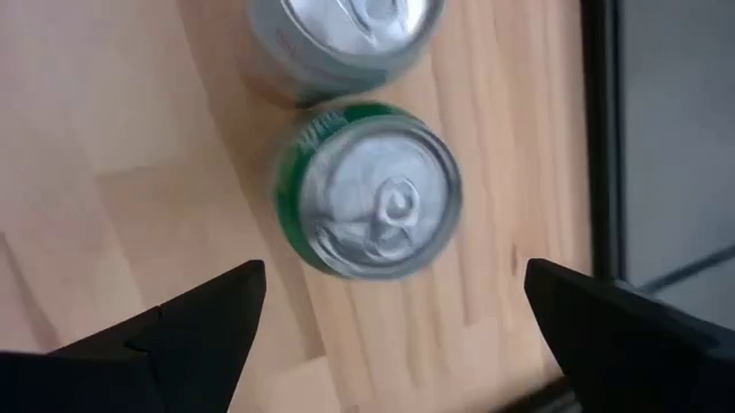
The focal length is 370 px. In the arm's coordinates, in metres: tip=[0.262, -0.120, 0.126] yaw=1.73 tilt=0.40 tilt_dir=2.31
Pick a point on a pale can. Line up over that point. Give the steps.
Pale can: at (334, 36)
Spot straight below the gripper: (391, 266)
Error right in the image: about -0.017 m
Error up in the image: about 0.066 m
Image right, in the arm's axes = (cos(yaw), sin(yaw)) = (cos(1.73), sin(1.73)) = (-0.159, 0.987)
Image up, in the arm's axes = (-sin(yaw), cos(yaw)) = (-0.987, -0.159)
Move = error right * image right + error up * image up = -0.017 * (-0.159, 0.987) + 0.066 * (-0.987, -0.159) = (-0.062, -0.027) m
Goal = tip + move = (0.262, -0.120) + (-0.062, -0.027) = (0.200, -0.147) m
Distance to move = sqrt((-0.062)^2 + (-0.027)^2) = 0.068 m
Lined up before moving (within 0.02 m)? 0.068 >= 0.02, so no
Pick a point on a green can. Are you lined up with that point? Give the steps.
Green can: at (370, 207)
Spot straight below the gripper: (391, 266)
Error right in the image: about -0.007 m
Error up in the image: about 0.019 m
Image right, in the arm's axes = (cos(yaw), sin(yaw)) = (cos(1.73), sin(1.73)) = (-0.159, 0.987)
Image up, in the arm's axes = (-sin(yaw), cos(yaw)) = (-0.987, -0.159)
Move = error right * image right + error up * image up = -0.007 * (-0.159, 0.987) + 0.019 * (-0.987, -0.159) = (-0.018, -0.010) m
Goal = tip + move = (0.262, -0.120) + (-0.018, -0.010) = (0.244, -0.130) m
Distance to move = sqrt((-0.018)^2 + (-0.010)^2) = 0.021 m
Lined up (within 0.02 m)? 0.021 >= 0.02, so no
